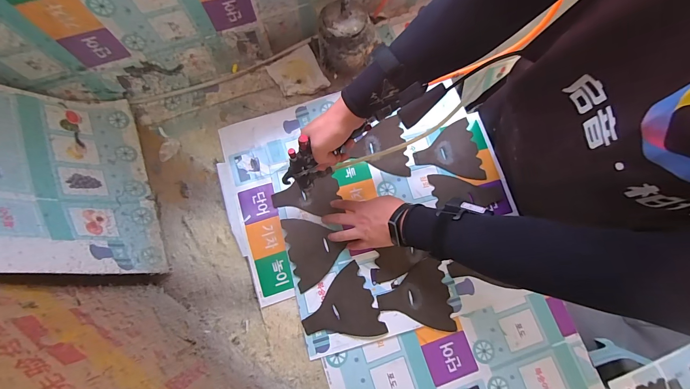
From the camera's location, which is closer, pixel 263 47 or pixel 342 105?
pixel 342 105

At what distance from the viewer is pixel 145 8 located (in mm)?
513

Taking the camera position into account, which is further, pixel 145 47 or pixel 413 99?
pixel 145 47

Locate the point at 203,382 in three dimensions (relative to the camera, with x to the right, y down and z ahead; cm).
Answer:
(-19.2, 25.5, 41.5)

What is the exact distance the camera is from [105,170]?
22.33 inches

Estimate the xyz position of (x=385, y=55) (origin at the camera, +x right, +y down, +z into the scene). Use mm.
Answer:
(53, -182, 402)

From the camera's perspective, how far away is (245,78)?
67.2cm

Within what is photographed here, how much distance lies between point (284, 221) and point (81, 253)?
0.305m

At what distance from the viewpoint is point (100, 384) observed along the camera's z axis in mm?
317

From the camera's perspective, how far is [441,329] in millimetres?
557

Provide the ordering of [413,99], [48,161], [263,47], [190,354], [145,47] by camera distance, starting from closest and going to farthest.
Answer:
[413,99], [190,354], [48,161], [145,47], [263,47]

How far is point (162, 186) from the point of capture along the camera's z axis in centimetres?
61.7

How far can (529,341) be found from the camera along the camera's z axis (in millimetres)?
556

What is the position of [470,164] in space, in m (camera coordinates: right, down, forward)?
(0.258, -0.061, 0.627)

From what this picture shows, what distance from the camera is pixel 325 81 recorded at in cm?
66.6

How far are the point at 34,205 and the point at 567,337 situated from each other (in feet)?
2.956

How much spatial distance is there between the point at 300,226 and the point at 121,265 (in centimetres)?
29.4

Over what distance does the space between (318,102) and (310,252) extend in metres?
0.318

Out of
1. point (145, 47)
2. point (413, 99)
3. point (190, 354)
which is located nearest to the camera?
point (413, 99)

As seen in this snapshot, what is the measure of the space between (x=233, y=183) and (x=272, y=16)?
34.3cm

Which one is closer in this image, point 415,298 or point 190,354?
point 190,354

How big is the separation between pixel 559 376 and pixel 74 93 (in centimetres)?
105.9

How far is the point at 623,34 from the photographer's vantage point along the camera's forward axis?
0.248 metres
